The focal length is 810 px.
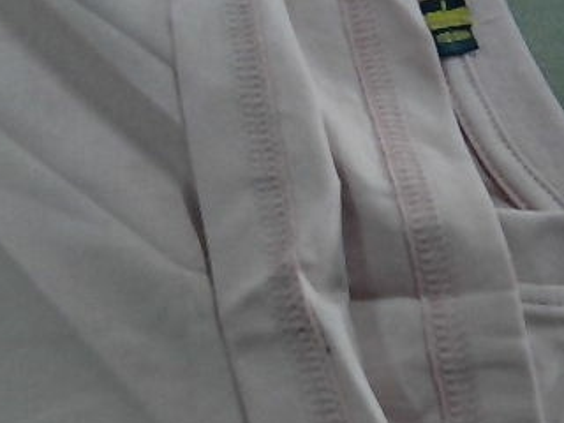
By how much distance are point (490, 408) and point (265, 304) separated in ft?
0.172

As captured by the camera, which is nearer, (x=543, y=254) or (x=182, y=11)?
(x=543, y=254)

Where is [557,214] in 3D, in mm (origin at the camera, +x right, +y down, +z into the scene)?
(63, 1, 181)

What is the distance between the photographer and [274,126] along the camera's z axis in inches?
7.54

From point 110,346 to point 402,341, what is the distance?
0.063m

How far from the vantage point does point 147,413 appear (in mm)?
170

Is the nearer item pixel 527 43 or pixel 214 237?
pixel 214 237

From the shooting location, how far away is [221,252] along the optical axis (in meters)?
0.181

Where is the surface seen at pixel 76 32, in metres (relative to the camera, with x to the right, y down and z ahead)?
(-0.050, -0.044, 0.208)

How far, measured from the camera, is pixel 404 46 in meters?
0.201

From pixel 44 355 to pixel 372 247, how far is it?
0.074 m

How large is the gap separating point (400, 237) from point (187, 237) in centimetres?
4.8

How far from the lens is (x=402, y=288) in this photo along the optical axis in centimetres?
17.7

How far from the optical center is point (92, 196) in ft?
0.626

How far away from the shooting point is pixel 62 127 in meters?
0.198

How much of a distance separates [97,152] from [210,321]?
0.163 ft

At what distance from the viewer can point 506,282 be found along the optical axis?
17.6 cm

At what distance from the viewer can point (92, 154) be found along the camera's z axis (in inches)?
7.69

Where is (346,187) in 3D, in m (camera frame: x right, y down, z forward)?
(0.015, -0.005, 0.188)

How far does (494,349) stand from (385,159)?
0.166ft
